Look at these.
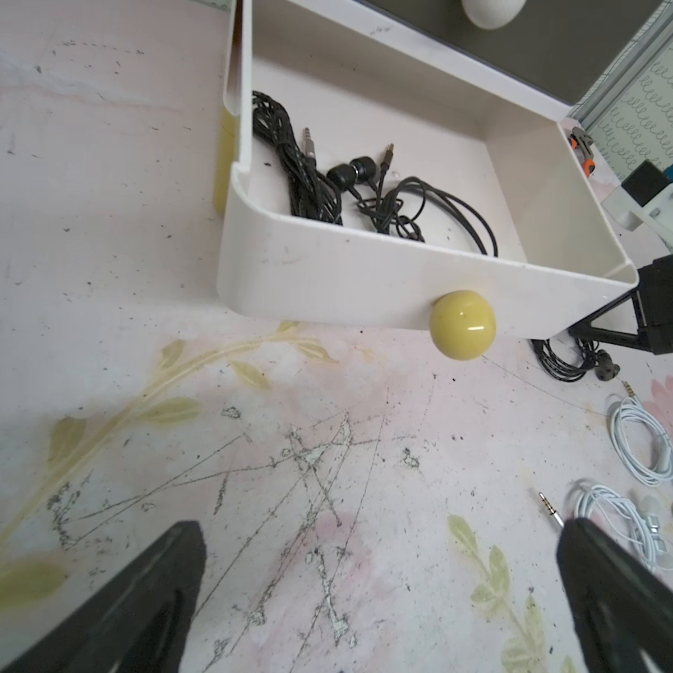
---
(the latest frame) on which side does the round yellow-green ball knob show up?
Right.

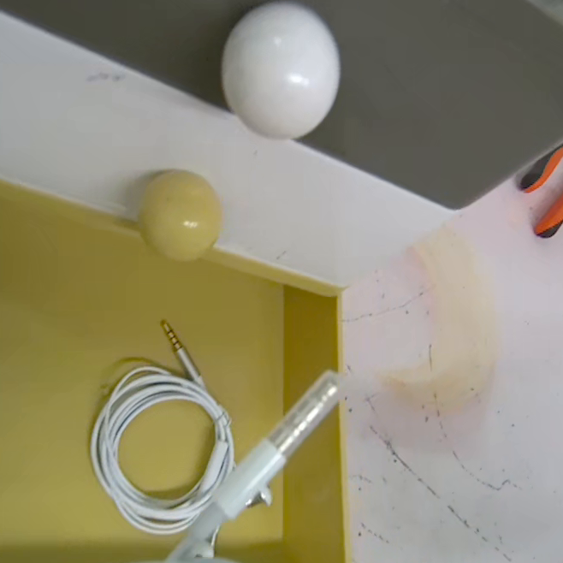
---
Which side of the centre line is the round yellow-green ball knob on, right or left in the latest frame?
Left.

